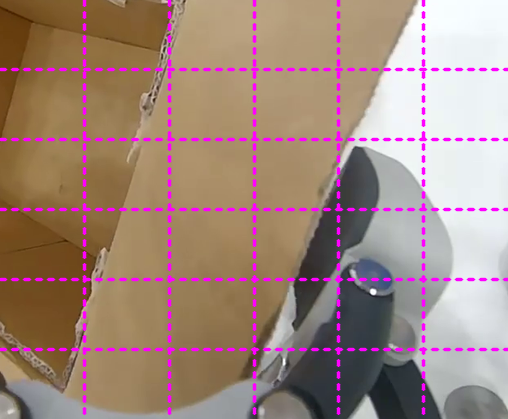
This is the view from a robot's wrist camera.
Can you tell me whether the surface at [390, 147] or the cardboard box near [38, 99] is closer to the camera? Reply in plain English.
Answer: Between the surface at [390, 147] and the cardboard box near [38, 99], the lens is nearest to the surface at [390, 147].
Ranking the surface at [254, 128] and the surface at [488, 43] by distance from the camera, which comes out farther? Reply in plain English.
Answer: Comparing how far the surface at [254, 128] and the surface at [488, 43] are from the camera, the farther is the surface at [488, 43].
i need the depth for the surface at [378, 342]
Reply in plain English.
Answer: In this image, the depth of the surface at [378, 342] is roughly 79 millimetres.
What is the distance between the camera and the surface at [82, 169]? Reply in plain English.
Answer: Measured from the camera, the surface at [82, 169] is 393 millimetres away.
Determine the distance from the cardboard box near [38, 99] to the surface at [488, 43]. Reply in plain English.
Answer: A straight line from the cardboard box near [38, 99] to the surface at [488, 43] would be 426 millimetres long.
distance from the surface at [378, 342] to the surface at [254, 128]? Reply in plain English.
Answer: The estimated distance from the surface at [254, 128] to the surface at [378, 342] is 83 millimetres.
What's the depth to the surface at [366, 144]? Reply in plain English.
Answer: The scene depth at the surface at [366, 144] is 319 millimetres.
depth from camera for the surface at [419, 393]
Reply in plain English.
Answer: Measured from the camera, the surface at [419, 393] is 92 millimetres away.
